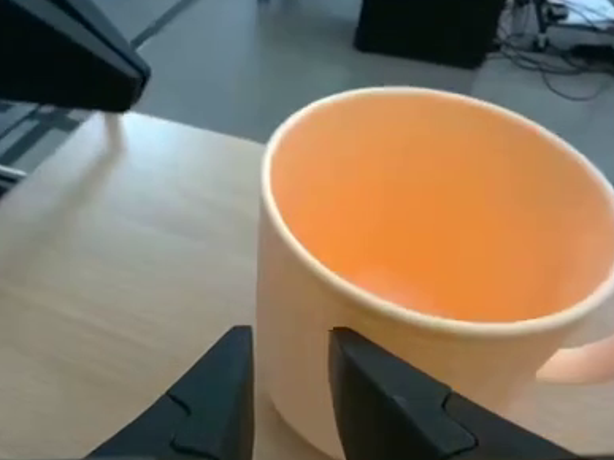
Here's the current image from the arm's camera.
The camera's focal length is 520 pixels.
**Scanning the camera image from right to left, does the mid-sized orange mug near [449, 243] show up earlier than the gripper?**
yes

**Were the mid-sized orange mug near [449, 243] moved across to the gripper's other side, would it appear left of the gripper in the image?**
yes

